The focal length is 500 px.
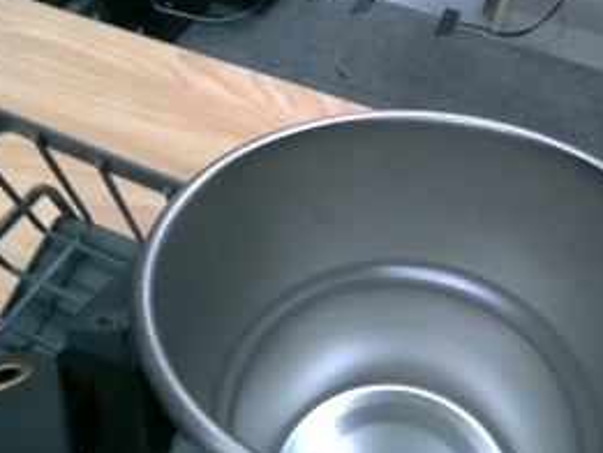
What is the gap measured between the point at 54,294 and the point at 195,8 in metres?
1.42

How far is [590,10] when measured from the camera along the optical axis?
148.4cm

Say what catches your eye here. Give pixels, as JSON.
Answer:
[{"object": "steel cup", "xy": [428, 317]}]

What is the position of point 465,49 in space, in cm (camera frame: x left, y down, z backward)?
(-47.3, -51.0, -139.5)

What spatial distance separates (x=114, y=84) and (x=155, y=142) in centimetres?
6.4

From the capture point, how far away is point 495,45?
140.1 centimetres

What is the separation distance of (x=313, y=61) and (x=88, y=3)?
2.094 feet

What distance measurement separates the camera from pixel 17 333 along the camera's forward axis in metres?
0.22

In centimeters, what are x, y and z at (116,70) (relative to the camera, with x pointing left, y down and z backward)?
(12.4, -10.6, -35.7)

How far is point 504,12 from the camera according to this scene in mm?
1424

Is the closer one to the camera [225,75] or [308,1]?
[225,75]

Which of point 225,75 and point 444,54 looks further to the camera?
point 444,54

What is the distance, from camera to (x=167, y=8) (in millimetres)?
1469

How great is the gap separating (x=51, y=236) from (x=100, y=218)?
0.05 meters

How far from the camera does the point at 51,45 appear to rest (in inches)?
14.76

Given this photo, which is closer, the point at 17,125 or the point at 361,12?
the point at 17,125

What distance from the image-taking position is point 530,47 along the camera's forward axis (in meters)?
1.39

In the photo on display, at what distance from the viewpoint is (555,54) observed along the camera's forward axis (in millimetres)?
1374
